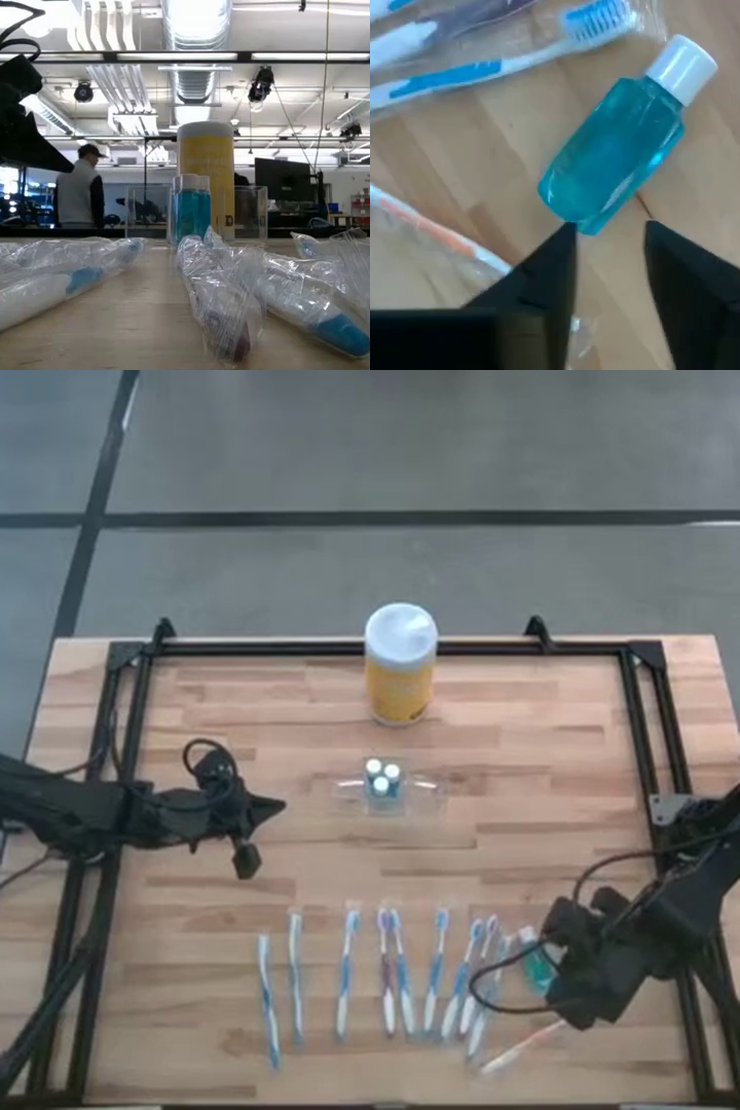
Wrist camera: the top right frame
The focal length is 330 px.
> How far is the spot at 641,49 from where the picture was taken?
about 14.9 cm
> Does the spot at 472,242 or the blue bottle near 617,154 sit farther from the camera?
the spot at 472,242
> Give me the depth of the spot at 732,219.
about 15.2 cm
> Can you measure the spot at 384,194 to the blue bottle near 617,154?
about 14.0 cm
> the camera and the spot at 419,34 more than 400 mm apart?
no
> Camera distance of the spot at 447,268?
about 20.3 cm
